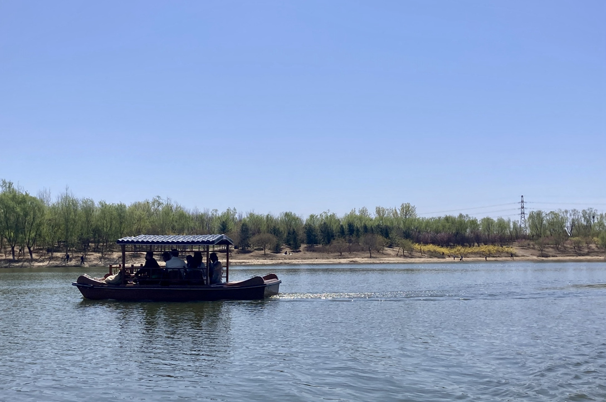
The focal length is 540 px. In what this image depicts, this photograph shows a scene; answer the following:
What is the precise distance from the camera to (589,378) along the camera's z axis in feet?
41.3

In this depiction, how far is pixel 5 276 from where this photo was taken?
5075 cm

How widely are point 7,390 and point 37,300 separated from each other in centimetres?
1909

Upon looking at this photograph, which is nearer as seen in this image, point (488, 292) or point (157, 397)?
point (157, 397)

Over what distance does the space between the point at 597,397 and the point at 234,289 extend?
746 inches

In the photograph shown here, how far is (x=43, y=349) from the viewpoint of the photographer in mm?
16141

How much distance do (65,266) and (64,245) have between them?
13054 mm

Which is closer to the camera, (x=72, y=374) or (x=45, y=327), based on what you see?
(x=72, y=374)

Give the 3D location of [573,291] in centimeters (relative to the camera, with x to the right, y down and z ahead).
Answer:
(1625, 543, 3228)

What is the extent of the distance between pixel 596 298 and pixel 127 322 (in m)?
23.8

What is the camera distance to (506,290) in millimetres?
33250

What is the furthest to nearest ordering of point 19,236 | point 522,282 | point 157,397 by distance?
point 19,236
point 522,282
point 157,397

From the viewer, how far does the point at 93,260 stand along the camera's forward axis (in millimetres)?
71375

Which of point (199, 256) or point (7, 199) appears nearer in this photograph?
point (199, 256)

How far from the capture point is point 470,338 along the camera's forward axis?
17.4 metres

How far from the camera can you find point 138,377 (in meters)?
13.1

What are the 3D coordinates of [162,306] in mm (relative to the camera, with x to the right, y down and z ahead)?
(-6791, 5097, 26000)

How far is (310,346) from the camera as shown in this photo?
16.3 metres

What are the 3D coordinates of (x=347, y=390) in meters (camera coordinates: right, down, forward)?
(0.97, 4.11, 11.68)

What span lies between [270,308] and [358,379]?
1286cm

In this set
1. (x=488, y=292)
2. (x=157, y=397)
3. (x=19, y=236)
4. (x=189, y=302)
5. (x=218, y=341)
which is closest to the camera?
(x=157, y=397)

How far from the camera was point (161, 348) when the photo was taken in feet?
53.7

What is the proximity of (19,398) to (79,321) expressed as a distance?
10685 mm
